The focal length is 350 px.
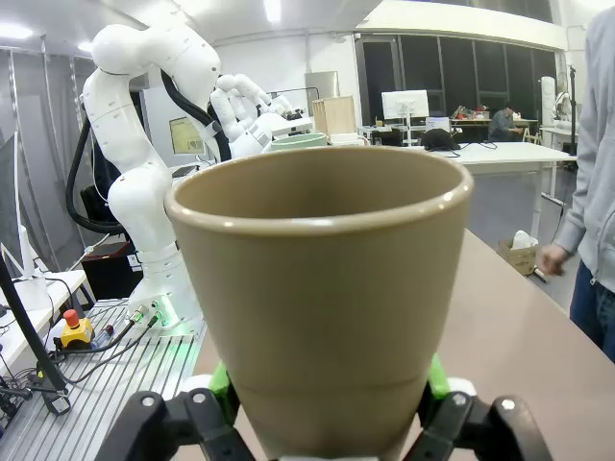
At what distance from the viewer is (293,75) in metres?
5.461

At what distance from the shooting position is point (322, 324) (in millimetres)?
63

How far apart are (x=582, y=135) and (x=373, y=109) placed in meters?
5.869

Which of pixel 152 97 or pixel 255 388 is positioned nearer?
pixel 255 388

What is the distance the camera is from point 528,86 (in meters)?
5.427

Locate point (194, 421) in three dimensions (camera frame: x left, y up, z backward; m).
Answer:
(0.031, -0.050, -0.084)

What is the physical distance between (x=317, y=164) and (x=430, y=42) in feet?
22.559

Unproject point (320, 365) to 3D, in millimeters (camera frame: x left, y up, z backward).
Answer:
(-3, -26, -69)

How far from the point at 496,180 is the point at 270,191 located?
194.83 inches

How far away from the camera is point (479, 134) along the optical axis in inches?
234.93

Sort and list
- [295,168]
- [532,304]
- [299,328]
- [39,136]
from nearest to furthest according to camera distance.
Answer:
[299,328] → [295,168] → [532,304] → [39,136]

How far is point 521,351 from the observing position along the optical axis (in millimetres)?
413

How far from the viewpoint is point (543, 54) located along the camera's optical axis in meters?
5.074

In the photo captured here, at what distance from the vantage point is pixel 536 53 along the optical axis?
200.73 inches

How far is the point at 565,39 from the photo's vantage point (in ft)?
15.383

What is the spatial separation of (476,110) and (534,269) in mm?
4868

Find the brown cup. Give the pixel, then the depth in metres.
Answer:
(323, 288), 0.059 metres

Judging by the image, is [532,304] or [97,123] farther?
[97,123]
